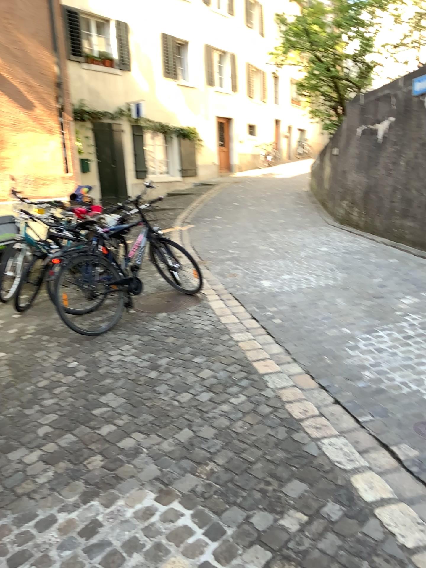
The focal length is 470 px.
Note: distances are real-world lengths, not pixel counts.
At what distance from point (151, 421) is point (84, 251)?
201 cm

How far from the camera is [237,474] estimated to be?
2.10 m

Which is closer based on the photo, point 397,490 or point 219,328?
point 397,490

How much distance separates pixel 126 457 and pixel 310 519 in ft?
3.13

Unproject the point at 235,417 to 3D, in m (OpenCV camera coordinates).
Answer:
(0.12, 0.73, 2.56)

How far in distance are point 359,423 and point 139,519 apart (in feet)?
3.93

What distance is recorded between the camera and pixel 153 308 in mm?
4605

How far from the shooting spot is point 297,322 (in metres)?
3.99

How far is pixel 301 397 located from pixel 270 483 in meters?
0.77

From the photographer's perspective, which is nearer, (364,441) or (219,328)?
(364,441)

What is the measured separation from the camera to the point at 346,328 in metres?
3.78

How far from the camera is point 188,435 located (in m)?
2.45

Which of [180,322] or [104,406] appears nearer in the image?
[104,406]

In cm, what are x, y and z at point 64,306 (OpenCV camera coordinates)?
(-125, 20, 394)

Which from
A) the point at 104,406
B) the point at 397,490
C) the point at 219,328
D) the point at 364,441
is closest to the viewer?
the point at 397,490

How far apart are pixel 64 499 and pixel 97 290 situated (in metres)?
2.26

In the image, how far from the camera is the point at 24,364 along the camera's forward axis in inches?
144

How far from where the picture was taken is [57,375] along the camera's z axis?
11.1 ft

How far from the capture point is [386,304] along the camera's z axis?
4309 mm

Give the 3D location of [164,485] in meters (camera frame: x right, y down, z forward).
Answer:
(-0.22, 0.90, 2.09)

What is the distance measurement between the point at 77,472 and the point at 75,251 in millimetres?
2294

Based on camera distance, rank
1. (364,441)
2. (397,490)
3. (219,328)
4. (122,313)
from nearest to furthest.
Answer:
(397,490), (364,441), (219,328), (122,313)

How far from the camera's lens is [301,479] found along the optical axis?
2029 mm
